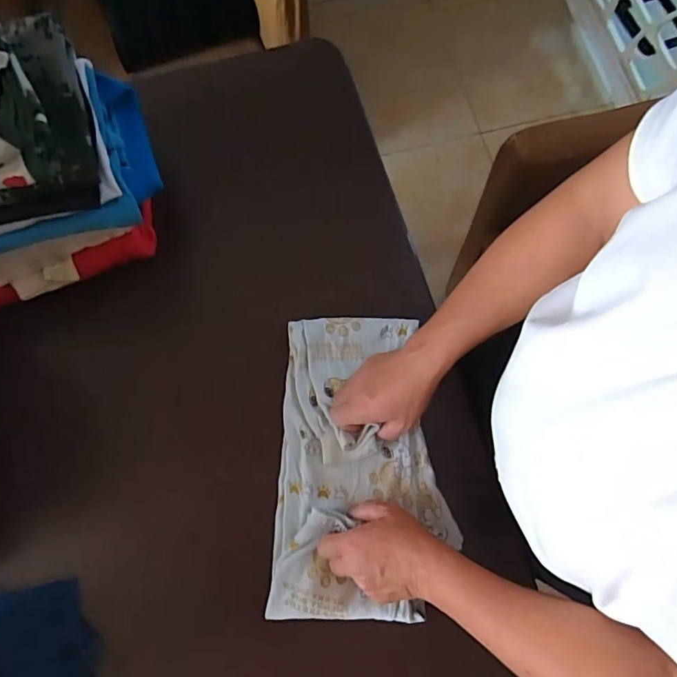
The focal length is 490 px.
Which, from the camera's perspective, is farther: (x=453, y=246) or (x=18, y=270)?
(x=453, y=246)

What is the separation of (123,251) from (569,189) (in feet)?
1.815

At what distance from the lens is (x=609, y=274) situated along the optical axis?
310 mm

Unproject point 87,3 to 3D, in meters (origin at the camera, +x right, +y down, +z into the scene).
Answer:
(-0.671, -0.899, 1.443)

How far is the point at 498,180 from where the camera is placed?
104.9cm

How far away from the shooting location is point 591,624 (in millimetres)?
390

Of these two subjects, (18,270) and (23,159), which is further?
(18,270)

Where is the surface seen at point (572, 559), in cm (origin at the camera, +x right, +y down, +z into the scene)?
(18.8, 17.7, 37.1)

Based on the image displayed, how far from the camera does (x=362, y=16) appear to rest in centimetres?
193.0

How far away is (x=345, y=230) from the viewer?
882 millimetres

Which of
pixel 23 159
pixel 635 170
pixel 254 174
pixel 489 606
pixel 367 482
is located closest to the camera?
pixel 635 170

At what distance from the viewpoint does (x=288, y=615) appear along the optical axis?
0.556 meters

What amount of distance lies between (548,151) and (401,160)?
2.907 ft

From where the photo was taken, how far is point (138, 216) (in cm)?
63.5

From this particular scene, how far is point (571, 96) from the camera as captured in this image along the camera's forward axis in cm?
193.0

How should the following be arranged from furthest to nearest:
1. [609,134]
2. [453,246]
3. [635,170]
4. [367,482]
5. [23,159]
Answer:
[453,246] > [609,134] > [367,482] > [23,159] > [635,170]

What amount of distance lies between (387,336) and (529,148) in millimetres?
562

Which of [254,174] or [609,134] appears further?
[609,134]

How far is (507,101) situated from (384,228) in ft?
5.263

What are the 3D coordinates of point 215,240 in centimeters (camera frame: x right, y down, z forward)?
(-21.3, -16.8, 89.3)

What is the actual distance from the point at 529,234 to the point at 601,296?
17.3 centimetres

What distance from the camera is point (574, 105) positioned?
1.918 m

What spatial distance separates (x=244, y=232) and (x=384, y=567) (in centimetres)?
61.1
